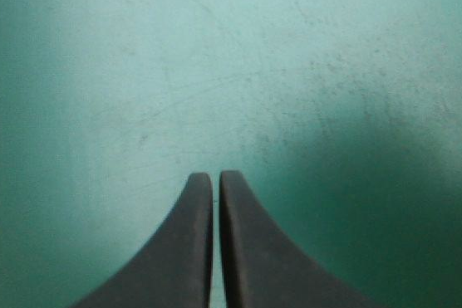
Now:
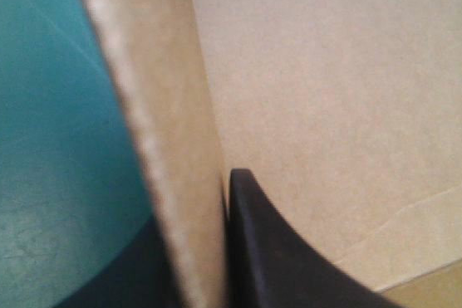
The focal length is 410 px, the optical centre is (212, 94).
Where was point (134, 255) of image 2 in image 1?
on the gripper
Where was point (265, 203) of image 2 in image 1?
on the gripper
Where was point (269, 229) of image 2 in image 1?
on the gripper
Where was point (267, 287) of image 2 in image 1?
on the gripper
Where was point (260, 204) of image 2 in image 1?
on the gripper
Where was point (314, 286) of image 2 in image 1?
on the gripper
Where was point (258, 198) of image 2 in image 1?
on the gripper
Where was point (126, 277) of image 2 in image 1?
on the gripper
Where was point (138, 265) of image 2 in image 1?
on the gripper
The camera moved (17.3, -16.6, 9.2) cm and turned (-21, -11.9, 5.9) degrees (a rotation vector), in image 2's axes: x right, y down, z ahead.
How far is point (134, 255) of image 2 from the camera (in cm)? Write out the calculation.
Match in image 1: it moves with the camera, so can't triangulate
Depth ≈ 7.6 cm
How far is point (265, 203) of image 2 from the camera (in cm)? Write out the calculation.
Match in image 1: it moves with the camera, so can't triangulate
Depth ≈ 9.5 cm
